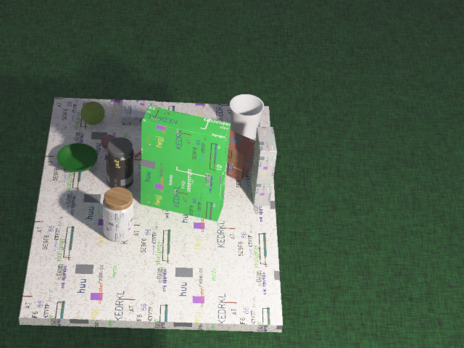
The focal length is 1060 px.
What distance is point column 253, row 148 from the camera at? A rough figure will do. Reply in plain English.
Somewhere near 2.7 m.
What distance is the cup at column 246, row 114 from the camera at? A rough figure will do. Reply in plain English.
Somewhere near 2.9 m.
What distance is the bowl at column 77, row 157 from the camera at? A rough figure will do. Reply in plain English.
Somewhere near 2.8 m.
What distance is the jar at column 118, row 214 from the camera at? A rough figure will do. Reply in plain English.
Somewhere near 2.5 m.
